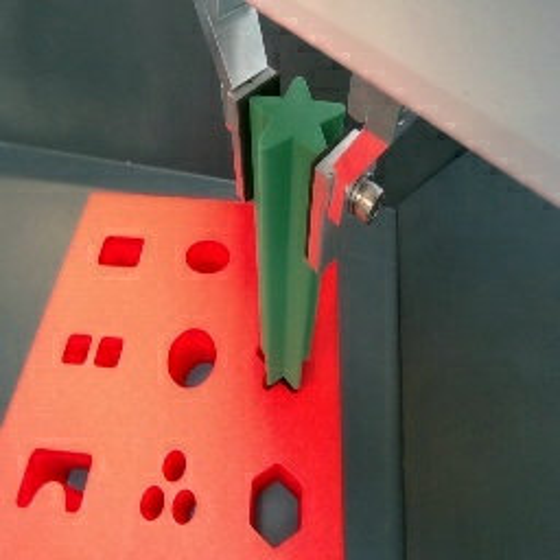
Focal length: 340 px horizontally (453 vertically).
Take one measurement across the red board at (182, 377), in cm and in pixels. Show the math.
Real size ≈ 22.6 cm
Edges: (22, 377), (337, 377)
Apparent size = 337 − 22 = 315 px
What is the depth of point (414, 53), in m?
0.068
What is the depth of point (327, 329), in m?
0.261
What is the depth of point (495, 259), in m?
0.263
